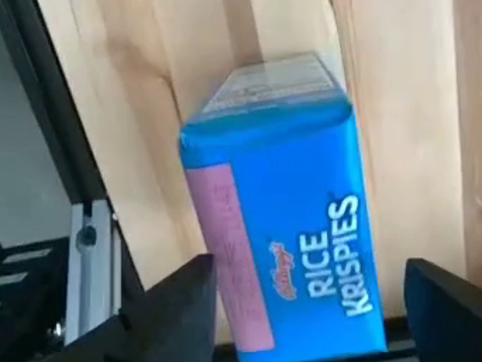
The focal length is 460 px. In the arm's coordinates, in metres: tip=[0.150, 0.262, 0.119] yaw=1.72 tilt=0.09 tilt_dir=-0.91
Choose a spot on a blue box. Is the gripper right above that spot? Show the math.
Blue box: at (279, 214)
Where the gripper would land: (319, 276)
Error right in the image ≈ -0.010 m
Error up in the image ≈ 0.017 m
Image right, in the arm's axes = (cos(yaw), sin(yaw)) = (cos(1.72), sin(1.72)) = (-0.149, 0.989)
Image up, in the arm's axes = (-sin(yaw), cos(yaw)) = (-0.989, -0.149)
Move = error right · image right + error up · image up = -0.010 · (-0.149, 0.989) + 0.017 · (-0.989, -0.149) = (-0.015, -0.012) m
New position = tip + move = (0.150, 0.262) + (-0.015, -0.012) = (0.135, 0.250) m
Length of the move = √((-0.015)² + (-0.012)²) = 0.019 m
Lined up (within 0.02 m)? 0.019 < 0.02, so yes
